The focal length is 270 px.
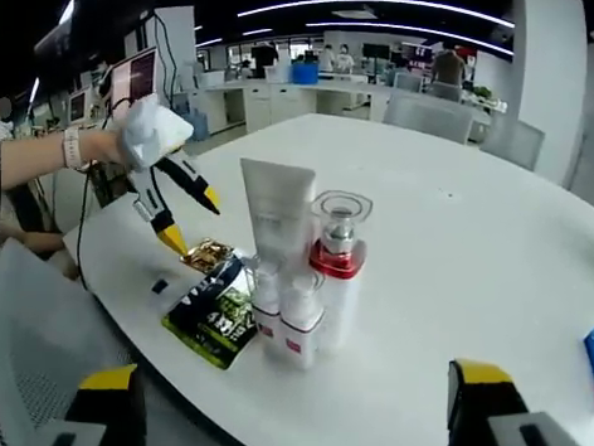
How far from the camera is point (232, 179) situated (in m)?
0.605

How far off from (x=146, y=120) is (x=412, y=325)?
0.371 meters

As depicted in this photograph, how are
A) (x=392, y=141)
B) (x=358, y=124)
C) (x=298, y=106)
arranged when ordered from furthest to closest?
(x=298, y=106) → (x=358, y=124) → (x=392, y=141)

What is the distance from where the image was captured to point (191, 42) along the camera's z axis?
339.5cm

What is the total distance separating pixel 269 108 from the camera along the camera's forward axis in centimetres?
277.9

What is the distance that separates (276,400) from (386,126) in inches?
42.90

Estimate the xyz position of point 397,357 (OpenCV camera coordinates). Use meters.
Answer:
(0.106, 0.139, 0.238)

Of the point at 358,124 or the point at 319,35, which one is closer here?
the point at 358,124

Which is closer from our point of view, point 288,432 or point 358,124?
point 288,432

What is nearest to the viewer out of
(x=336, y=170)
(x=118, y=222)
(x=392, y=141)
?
(x=118, y=222)

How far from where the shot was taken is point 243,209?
0.488m

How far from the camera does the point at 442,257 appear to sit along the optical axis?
0.363 metres

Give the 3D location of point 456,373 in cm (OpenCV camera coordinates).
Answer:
(6.5, 5.8, 7.9)

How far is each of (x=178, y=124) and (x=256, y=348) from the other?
26.2 centimetres

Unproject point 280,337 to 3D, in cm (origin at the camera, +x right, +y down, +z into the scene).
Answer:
(-1.5, 9.8, 21.3)

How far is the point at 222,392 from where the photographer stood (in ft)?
0.695

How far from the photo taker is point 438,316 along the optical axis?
0.276m

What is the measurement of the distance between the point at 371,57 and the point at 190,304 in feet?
17.983

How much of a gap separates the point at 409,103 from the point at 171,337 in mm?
1295

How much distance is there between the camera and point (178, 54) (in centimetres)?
329.0

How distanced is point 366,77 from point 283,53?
2.682 m

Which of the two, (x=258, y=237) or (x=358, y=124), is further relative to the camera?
(x=358, y=124)

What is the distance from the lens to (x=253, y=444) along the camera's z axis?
0.553 ft
